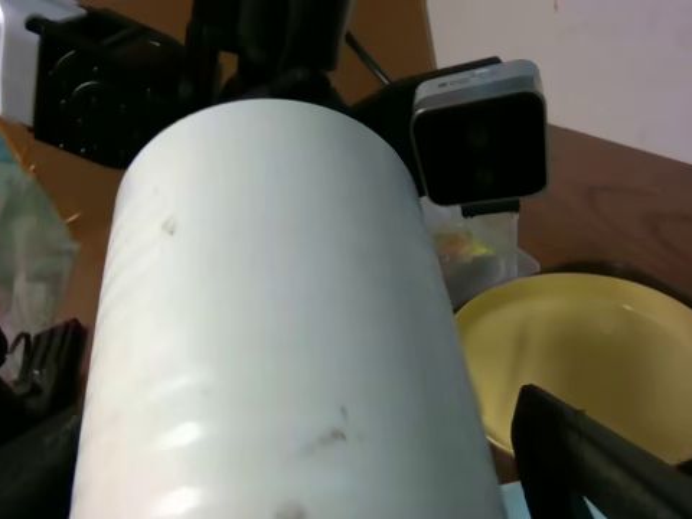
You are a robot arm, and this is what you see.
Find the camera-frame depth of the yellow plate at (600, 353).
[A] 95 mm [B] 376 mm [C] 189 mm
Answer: [B]
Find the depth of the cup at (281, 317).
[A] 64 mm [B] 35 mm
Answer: [A]
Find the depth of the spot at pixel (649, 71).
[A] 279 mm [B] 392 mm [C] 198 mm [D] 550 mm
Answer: [D]
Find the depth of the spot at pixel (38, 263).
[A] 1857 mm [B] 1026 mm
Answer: [B]
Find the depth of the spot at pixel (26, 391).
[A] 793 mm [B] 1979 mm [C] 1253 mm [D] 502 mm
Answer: [D]
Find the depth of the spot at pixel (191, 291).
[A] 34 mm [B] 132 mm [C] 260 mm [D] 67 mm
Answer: [D]
